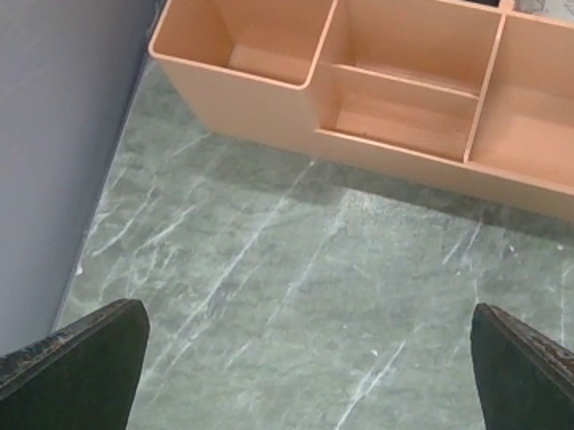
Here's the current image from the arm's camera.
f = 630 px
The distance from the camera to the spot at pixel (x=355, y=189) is 370 mm.
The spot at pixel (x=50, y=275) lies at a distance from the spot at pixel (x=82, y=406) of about 294 mm.
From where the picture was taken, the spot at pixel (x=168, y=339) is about 363 mm away.
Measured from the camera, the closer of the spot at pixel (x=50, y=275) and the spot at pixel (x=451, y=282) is the spot at pixel (x=451, y=282).
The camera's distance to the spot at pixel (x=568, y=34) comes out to 284 mm.
